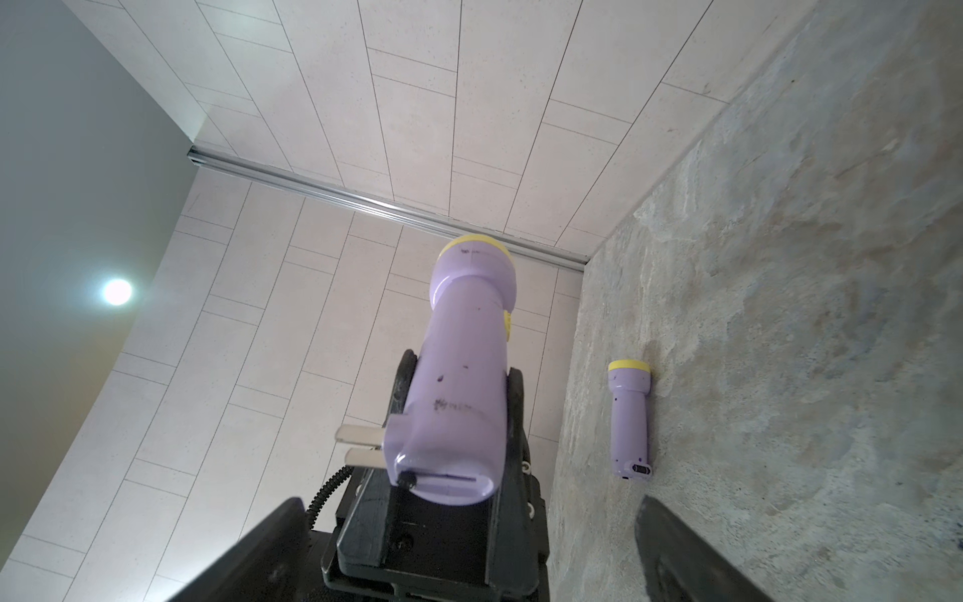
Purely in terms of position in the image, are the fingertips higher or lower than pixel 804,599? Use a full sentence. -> The fingertips are higher in the image.
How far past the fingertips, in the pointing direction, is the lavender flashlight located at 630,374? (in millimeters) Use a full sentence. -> Ignoring sideways offset, the lavender flashlight located at 630,374 is ahead of the fingertips along the gripper's pointing direction by 264 mm.
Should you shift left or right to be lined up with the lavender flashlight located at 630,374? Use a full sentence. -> From the hand's current position, the lavender flashlight located at 630,374 is to the right.
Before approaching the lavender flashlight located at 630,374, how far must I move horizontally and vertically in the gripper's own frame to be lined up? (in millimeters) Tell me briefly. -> Move 189 mm right and 142 mm down.
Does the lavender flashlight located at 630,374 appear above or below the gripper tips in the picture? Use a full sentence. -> The lavender flashlight located at 630,374 appears above the gripper tips in the picture.
